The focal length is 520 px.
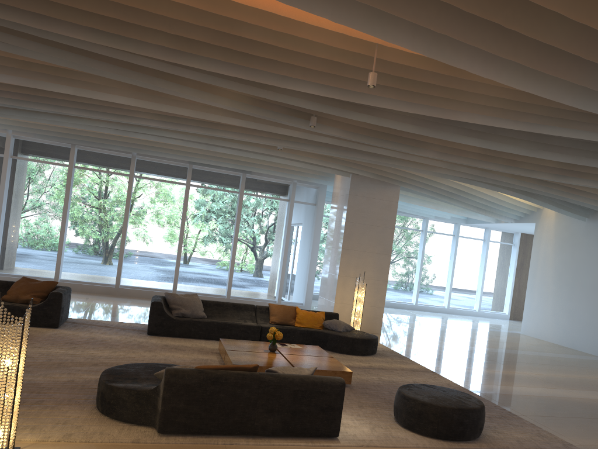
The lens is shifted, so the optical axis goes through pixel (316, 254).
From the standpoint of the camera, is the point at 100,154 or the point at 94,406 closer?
the point at 94,406

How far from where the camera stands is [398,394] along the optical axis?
569cm

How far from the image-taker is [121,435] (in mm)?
4359

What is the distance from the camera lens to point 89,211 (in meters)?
12.8

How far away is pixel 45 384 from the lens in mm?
5406

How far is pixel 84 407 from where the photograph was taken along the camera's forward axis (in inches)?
192

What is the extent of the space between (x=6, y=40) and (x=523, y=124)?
581cm

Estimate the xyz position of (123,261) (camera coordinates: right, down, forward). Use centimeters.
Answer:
(-487, 18, 1304)

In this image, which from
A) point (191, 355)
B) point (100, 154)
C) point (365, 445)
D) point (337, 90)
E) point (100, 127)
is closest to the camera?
point (365, 445)

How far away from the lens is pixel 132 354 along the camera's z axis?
713 centimetres

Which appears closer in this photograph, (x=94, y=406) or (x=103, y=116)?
(x=94, y=406)

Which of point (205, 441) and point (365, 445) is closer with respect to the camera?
point (205, 441)

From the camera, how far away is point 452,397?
18.6 ft

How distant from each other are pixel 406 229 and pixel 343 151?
1069 centimetres

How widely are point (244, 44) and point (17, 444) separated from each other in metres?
4.11

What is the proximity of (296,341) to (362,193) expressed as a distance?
4.24m

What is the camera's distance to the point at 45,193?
12461 millimetres

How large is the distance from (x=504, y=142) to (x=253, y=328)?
4996mm

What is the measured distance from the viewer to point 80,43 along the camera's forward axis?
5288mm

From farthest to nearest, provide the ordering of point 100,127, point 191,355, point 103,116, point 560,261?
point 560,261, point 100,127, point 103,116, point 191,355

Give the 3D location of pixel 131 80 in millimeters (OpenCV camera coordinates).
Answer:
(-2289, -2134, 6379)

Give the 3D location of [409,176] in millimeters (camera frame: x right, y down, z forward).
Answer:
(2100, -1766, 11802)

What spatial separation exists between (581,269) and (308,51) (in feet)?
38.8
